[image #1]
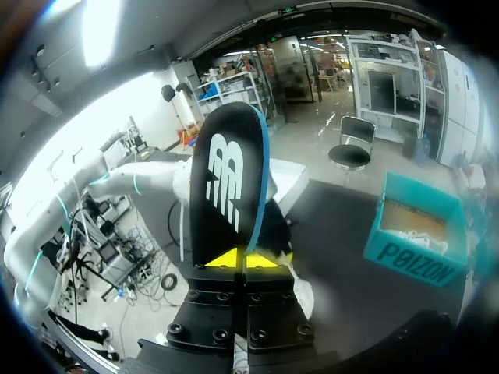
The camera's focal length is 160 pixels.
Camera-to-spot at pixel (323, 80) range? About 4.02 m.
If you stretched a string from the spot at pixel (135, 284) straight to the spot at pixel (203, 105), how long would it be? Roughly 4.84 m.
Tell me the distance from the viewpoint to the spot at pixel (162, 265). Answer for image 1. 1.50 m from the camera.
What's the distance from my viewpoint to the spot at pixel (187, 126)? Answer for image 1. 4.67 m.
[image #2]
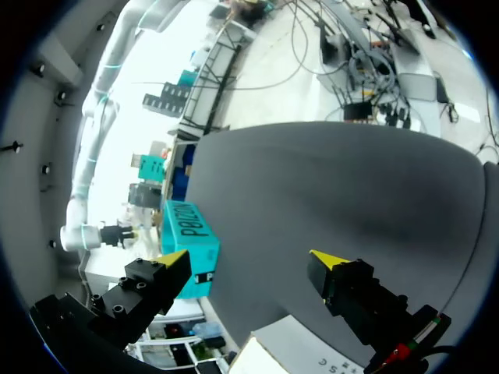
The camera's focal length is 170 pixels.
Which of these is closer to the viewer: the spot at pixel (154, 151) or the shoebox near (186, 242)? It looks like the shoebox near (186, 242) is nearer.
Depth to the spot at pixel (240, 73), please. 2.55 m, roughly.
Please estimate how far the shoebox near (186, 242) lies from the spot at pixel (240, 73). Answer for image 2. My estimate is 3.16 m.
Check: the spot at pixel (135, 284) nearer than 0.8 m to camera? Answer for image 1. No
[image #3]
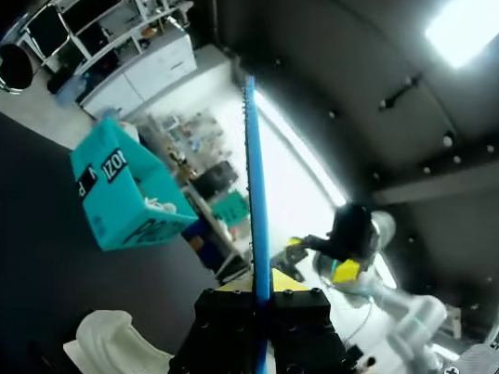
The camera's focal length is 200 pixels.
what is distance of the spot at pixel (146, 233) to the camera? Depth: 0.44 m.
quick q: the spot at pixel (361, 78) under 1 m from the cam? No
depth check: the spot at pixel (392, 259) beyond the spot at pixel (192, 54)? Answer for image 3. Yes
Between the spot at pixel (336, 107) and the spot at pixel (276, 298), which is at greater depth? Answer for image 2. The spot at pixel (336, 107), by depth.
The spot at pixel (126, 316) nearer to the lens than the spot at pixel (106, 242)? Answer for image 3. Yes
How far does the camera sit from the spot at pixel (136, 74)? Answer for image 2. Somewhere near 1.89 m.
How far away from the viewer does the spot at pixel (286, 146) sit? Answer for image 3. 3.44 m.
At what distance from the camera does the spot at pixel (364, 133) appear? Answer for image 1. The camera is 1.04 m from the spot at pixel (364, 133).
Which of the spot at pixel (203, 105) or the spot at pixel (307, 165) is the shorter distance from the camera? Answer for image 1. The spot at pixel (307, 165) is nearer.
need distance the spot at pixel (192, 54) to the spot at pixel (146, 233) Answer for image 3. 3.14 m or so.
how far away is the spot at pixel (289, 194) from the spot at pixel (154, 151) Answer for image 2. Close to 3.05 m.
